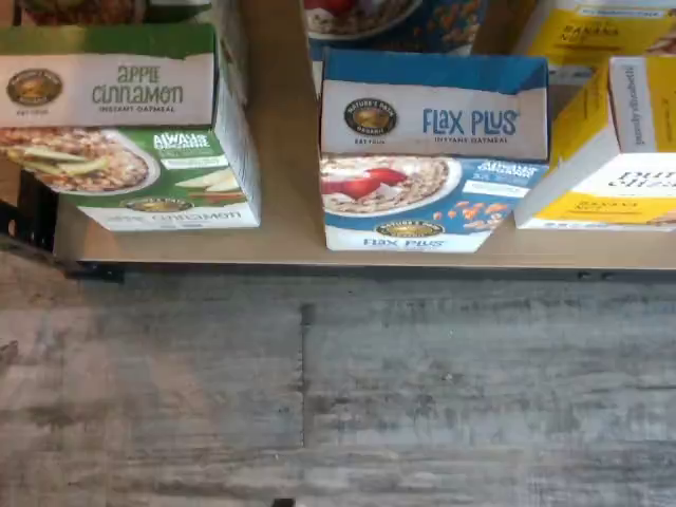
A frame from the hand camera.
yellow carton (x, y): (623, 138)
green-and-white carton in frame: Yes.
